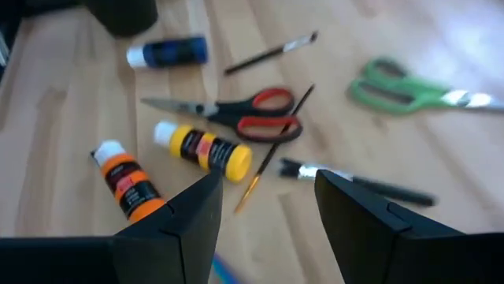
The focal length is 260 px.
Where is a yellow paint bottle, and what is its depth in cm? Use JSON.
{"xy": [193, 144], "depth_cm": 24.3}
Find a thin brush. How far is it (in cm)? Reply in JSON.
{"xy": [307, 39], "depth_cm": 34.6}
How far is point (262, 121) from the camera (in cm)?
27.5
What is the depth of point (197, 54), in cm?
32.1
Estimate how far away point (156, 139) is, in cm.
26.0
